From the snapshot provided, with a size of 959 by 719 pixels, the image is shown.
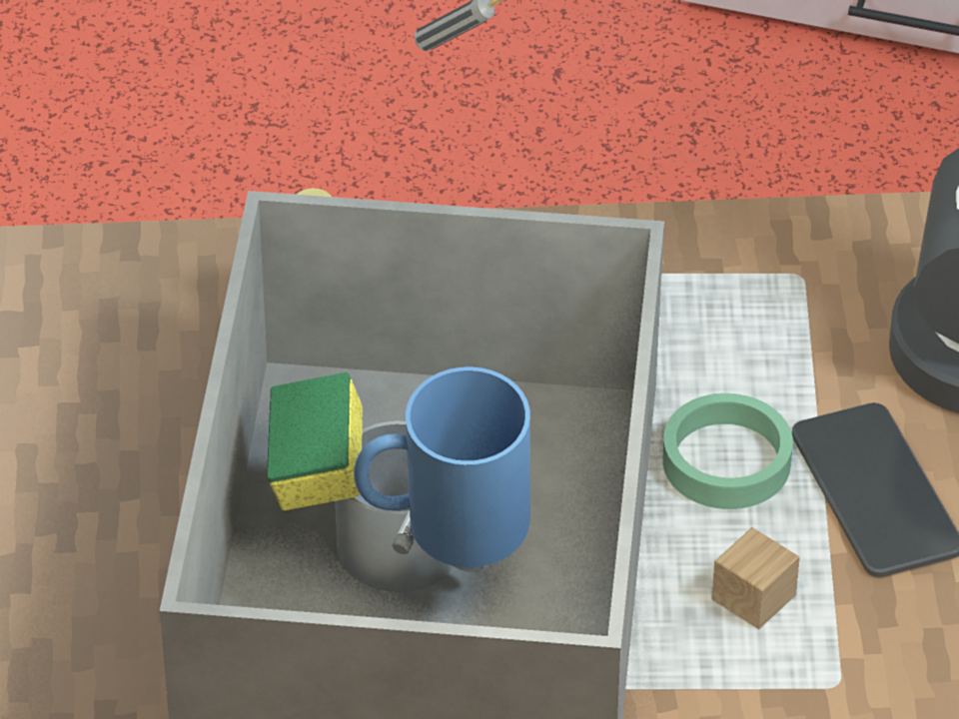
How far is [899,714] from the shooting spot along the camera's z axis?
8.900 ft

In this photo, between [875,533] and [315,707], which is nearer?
[315,707]

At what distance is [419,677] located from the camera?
101.33 inches

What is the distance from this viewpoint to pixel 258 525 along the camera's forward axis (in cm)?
282.9

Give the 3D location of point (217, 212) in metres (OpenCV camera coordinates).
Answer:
(-0.276, -0.155, 4.134)

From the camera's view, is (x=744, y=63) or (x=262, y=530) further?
(x=744, y=63)

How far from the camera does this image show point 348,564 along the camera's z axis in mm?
2791

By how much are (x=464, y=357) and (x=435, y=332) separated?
3.2 centimetres

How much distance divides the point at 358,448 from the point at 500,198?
1424mm

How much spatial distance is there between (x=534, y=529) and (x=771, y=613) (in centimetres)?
18.5

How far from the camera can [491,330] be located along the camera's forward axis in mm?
2894

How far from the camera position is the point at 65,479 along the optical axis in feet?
9.398

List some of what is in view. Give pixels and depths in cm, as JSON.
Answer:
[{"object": "cube", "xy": [755, 577], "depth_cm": 274.3}, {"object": "sponge", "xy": [314, 440], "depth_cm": 272.7}]

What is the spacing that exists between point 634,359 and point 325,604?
12.15 inches

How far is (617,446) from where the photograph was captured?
2.884 m

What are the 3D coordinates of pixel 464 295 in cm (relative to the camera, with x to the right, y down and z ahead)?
(-1.1, -4.7, 287.1)

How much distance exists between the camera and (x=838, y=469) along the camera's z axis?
286.1 cm

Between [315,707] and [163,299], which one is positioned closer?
[315,707]
